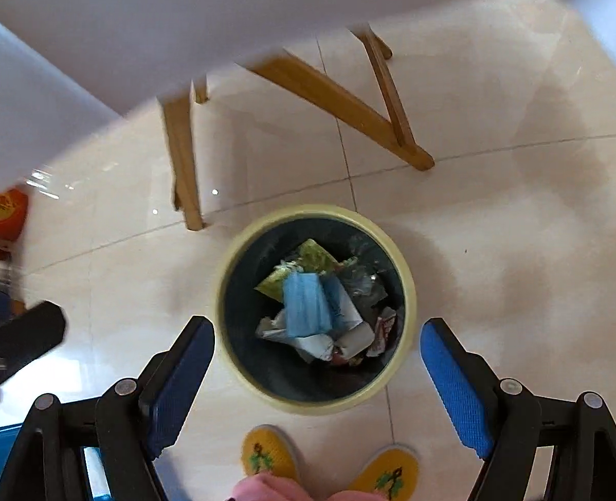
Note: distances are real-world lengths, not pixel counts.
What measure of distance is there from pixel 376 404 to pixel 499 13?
86.7 centimetres

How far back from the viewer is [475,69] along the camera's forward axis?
0.480 m

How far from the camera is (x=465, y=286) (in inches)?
16.59

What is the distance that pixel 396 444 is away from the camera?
1.276ft

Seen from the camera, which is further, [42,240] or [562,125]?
[42,240]

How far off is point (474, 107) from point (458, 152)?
0.350 feet

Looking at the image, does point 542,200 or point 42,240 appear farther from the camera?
point 42,240

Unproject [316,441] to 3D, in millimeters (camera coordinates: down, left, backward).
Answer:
(289, -11, -418)

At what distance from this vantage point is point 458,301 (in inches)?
16.50

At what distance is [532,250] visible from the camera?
408 mm

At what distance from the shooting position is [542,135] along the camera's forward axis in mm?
431

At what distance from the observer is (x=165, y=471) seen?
449 millimetres

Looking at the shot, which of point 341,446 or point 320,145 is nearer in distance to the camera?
point 341,446

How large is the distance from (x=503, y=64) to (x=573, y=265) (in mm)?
412

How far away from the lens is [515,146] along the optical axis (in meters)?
0.444

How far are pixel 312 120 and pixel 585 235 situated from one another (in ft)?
1.758

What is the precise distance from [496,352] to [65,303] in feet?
2.995

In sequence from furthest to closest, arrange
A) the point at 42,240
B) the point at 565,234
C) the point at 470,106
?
the point at 42,240 → the point at 470,106 → the point at 565,234

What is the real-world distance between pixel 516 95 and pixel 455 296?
0.404 metres

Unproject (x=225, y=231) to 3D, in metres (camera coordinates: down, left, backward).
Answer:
(-0.032, 0.143, -0.541)

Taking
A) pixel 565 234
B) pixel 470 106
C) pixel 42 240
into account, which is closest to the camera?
pixel 565 234

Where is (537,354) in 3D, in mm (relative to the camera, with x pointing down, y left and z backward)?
(160, -344, -367)

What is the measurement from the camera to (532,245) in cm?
40.9
